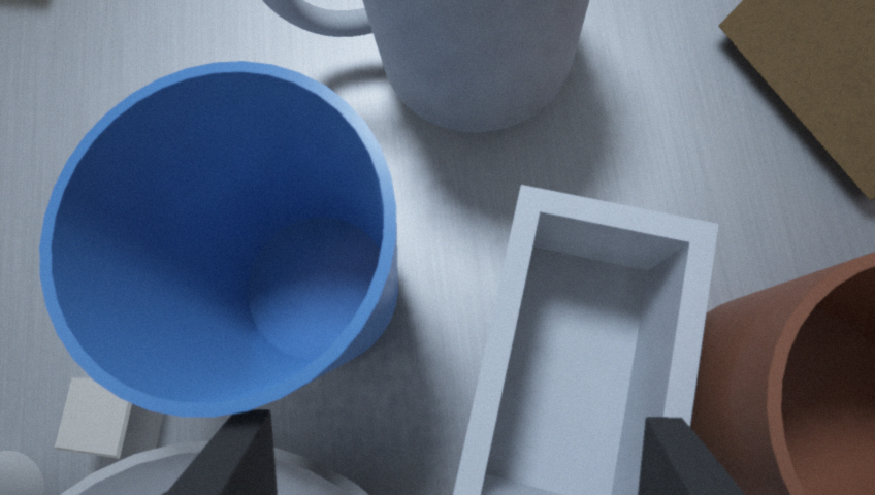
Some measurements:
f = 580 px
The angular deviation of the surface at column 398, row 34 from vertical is 0°.
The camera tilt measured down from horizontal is 76°.
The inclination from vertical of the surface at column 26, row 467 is 1°.
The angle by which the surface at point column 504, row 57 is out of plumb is 0°.
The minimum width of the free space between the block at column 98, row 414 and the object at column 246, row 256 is 0.034 meters.
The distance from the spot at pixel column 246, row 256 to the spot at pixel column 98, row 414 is 0.072 meters.
